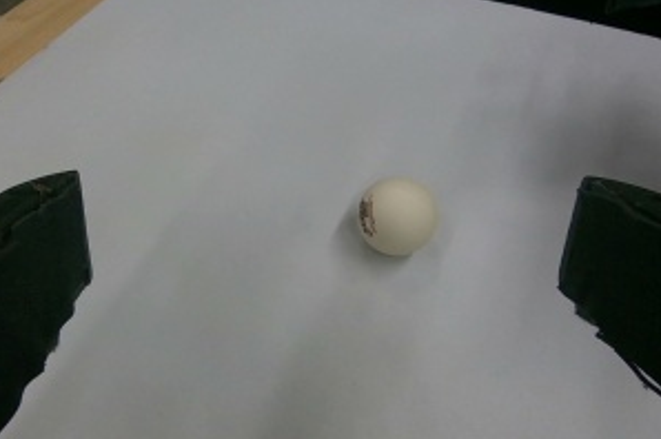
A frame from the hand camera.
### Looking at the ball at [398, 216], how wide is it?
0.039 m

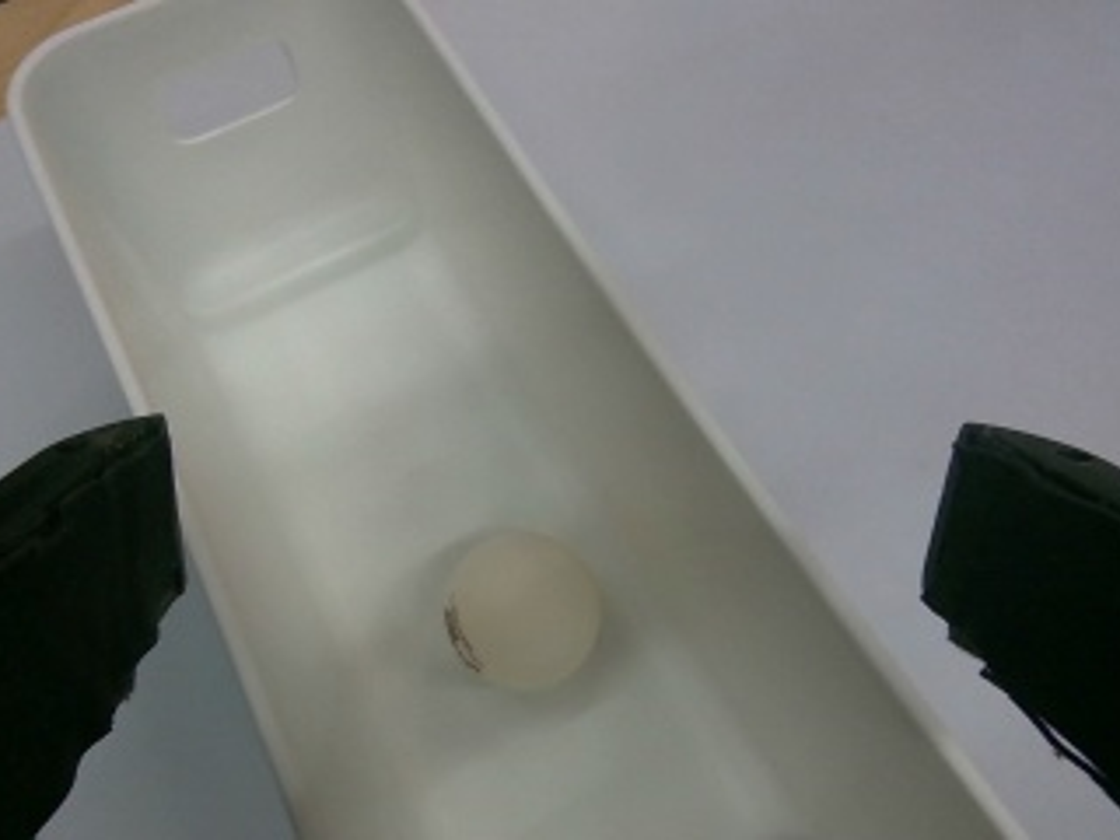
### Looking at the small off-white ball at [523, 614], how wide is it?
0.045 m

